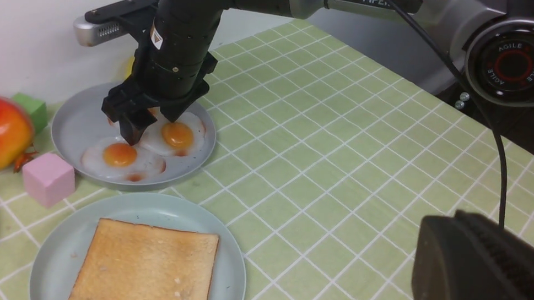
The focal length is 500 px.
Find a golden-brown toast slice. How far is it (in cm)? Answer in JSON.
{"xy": [144, 279], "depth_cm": 43.4}
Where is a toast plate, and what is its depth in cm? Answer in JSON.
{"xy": [161, 210], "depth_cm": 51.2}
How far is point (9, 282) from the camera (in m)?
0.43
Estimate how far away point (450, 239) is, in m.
0.10
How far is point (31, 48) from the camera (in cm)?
55.9
